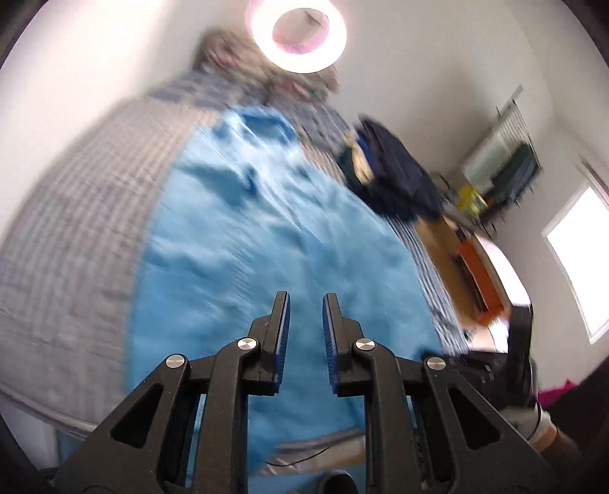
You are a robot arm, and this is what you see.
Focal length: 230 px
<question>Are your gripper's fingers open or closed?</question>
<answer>Open</answer>
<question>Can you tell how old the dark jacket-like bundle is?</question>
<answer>No, I can't tell its age from the photo.</answer>
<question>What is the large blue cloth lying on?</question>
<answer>It is lying on a bed with a striped cover.</answer>
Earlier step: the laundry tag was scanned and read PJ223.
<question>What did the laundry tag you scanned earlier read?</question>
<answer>PJ223</answer>
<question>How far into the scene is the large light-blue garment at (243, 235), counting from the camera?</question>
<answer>It's roughly 0.372 meters from the lens.</answer>
